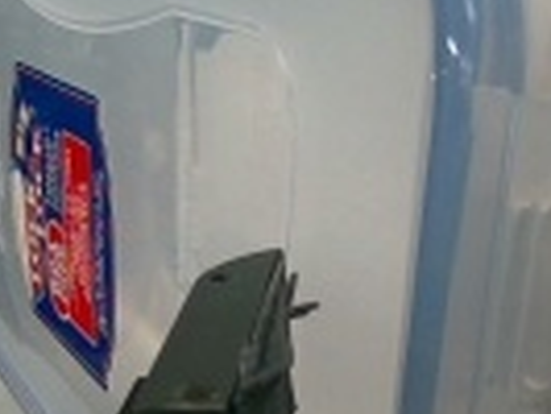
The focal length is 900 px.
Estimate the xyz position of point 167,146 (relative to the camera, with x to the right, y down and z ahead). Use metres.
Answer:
(-0.019, -0.011, 0.171)

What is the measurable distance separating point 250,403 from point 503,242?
0.029 meters

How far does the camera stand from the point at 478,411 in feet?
0.291

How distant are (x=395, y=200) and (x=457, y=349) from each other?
16mm

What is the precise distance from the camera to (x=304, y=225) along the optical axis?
0.379 feet

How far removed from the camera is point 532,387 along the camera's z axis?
0.091 metres

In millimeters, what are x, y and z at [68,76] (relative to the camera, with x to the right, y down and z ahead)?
(-44, -28, 206)

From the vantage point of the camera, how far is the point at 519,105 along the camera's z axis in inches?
3.16

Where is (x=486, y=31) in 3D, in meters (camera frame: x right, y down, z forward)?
(0.019, -0.016, 0.079)

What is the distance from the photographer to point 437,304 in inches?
3.33

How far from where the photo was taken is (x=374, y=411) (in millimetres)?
94

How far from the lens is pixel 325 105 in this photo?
105mm

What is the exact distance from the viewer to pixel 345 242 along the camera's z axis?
0.335 feet

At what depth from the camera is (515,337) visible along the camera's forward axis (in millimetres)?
88
